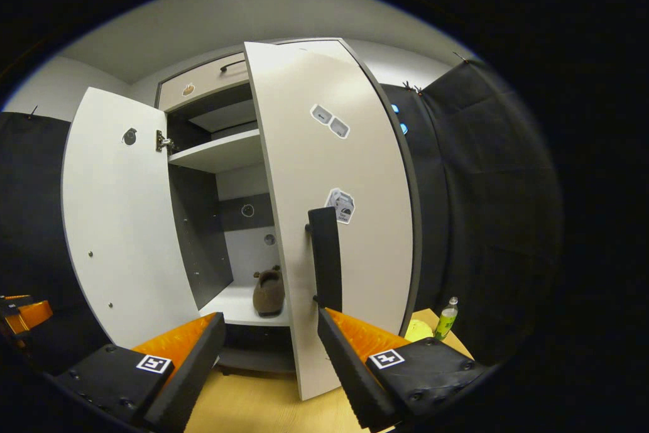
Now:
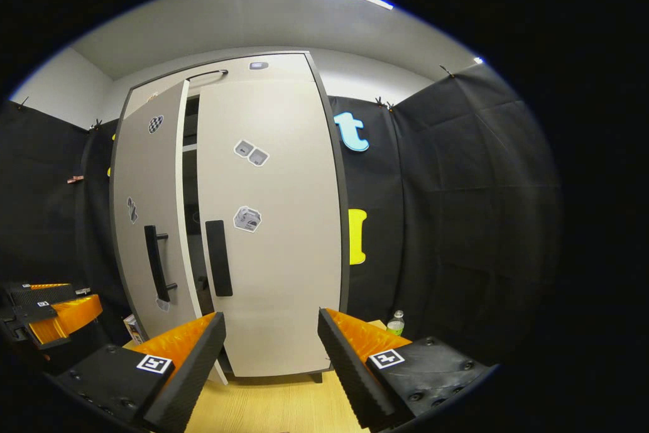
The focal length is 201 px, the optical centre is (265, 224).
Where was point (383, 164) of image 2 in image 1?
[423, 148]
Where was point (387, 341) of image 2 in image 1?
on the gripper
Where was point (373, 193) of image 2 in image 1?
[421, 177]
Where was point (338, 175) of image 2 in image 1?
[403, 155]
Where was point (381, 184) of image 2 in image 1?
[424, 168]
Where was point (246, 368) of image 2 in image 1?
[310, 366]
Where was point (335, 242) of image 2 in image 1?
[408, 226]
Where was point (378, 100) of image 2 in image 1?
[406, 84]
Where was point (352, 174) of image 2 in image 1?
hidden
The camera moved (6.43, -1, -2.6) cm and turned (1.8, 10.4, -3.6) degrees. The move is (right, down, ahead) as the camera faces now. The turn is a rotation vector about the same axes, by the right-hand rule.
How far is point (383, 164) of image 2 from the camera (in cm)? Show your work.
In image 1: (423, 148)
Lens distortion: too large to triangulate
Depth by eye ≈ 94.7 cm
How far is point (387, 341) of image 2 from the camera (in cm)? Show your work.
In image 1: it moves with the camera, so can't triangulate
Depth by eye ≈ 7.5 cm
